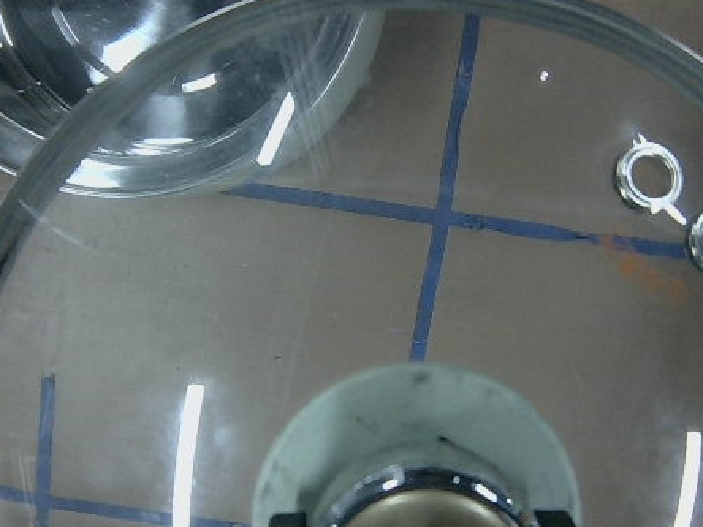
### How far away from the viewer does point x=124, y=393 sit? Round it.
approx. 46cm

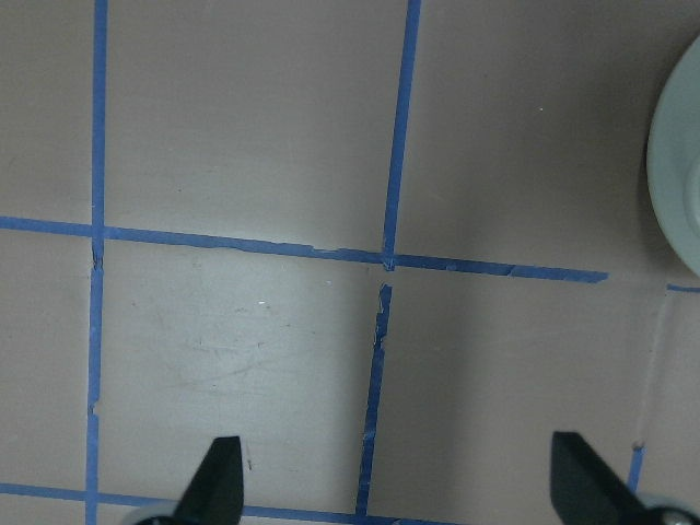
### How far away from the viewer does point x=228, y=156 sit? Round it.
approx. 40cm

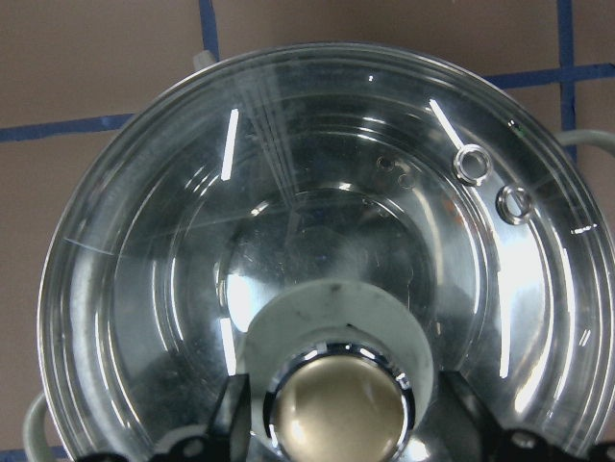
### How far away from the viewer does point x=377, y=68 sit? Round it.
approx. 18cm

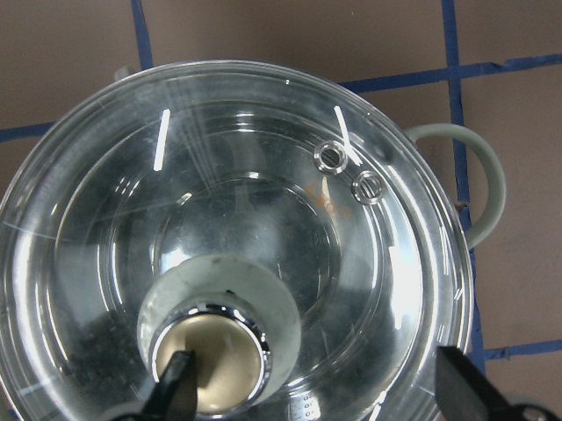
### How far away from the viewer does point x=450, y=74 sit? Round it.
approx. 32cm

